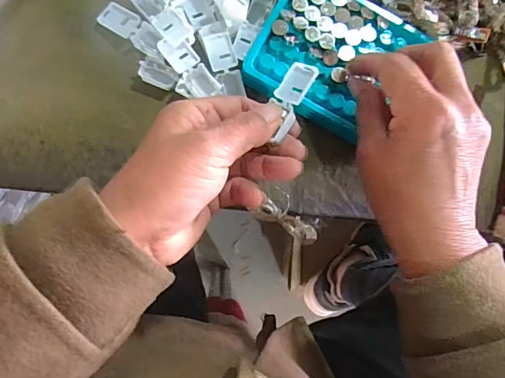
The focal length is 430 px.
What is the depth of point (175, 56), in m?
0.301
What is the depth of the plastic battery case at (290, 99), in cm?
27.0
